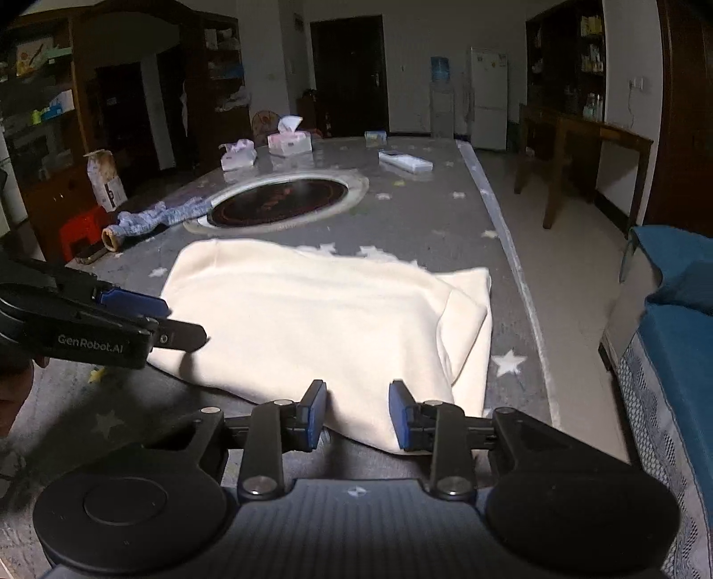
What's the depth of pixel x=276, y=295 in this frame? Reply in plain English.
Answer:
24.6 cm or so.
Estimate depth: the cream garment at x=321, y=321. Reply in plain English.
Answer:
That's 21.7 cm.
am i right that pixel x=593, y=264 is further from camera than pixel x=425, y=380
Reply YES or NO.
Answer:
YES
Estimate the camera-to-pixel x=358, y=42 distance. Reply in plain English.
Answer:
Depth: 361.6 cm.
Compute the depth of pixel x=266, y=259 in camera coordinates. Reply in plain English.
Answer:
I'd estimate 28.4 cm.
